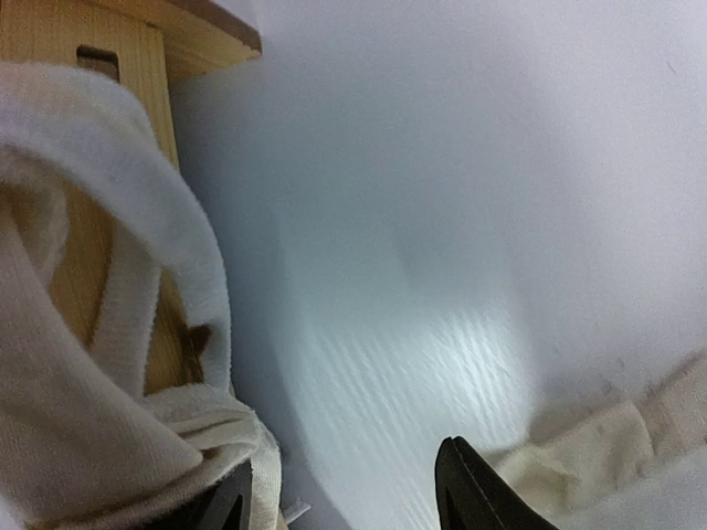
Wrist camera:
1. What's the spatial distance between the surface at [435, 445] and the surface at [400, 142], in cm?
13.1 centimetres
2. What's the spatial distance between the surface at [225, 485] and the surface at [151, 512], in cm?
2.9 centimetres
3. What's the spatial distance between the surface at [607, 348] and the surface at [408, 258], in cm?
9.5 centimetres
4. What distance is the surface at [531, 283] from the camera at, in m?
0.130 metres
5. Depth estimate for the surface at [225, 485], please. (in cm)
7.8 centimetres
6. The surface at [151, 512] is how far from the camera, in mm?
51 millimetres
